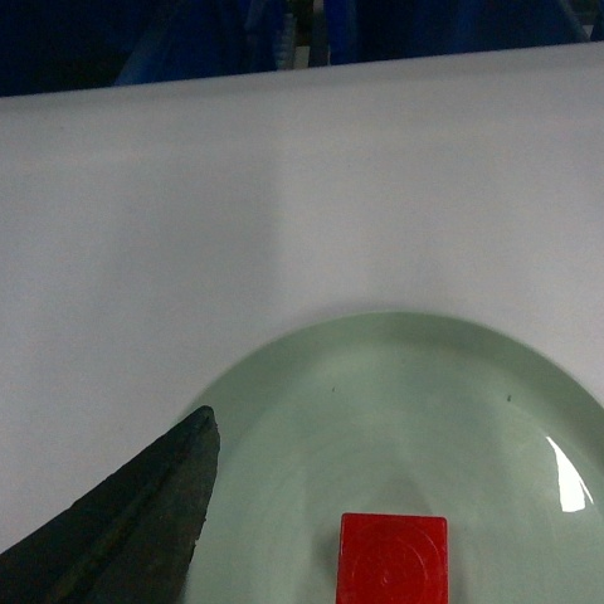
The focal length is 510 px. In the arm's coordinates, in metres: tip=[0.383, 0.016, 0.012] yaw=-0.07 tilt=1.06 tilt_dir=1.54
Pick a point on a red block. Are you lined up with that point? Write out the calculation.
Red block: pixel (393, 556)
Where the gripper would land if lowered straight down: (421, 506)
Offset right in the image ≈ -0.009 m
Offset up in the image ≈ -0.019 m
Image right, in the arm's axes = (cos(yaw), sin(yaw)) = (cos(-0.07), sin(-0.07)) = (0.998, -0.070)
Image up, in the arm's axes = (-sin(yaw), cos(yaw)) = (0.070, 0.998)
Move = offset right · image right + offset up · image up = -0.009 · (0.998, -0.070) + (-0.019) · (0.070, 0.998) = (-0.010, -0.018) m
Target = tip + move = (0.383, 0.016) + (-0.010, -0.018) = (0.373, -0.002) m
Distance to move = √((-0.010)² + (-0.018)²) = 0.021 m
Lined up (within 0.02 m)? 0.021 ≥ 0.02, so no
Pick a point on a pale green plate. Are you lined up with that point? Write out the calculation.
Pale green plate: pixel (385, 365)
Where the gripper would land if lowered straight down: (421, 506)
Offset right in the image ≈ -0.013 m
Offset up in the image ≈ 0.053 m
Image right, in the arm's axes = (cos(yaw), sin(yaw)) = (cos(-0.07), sin(-0.07)) = (0.998, -0.070)
Image up, in the arm's axes = (-sin(yaw), cos(yaw)) = (0.070, 0.998)
Move = offset right · image right + offset up · image up = -0.013 · (0.998, -0.070) + 0.053 · (0.070, 0.998) = (-0.009, 0.054) m
Target = tip + move = (0.383, 0.016) + (-0.009, 0.054) = (0.374, 0.070) m
Distance to move = √((-0.009)² + 0.054²) = 0.055 m
Lined up (within 0.02 m)? 0.055 ≥ 0.02, so no
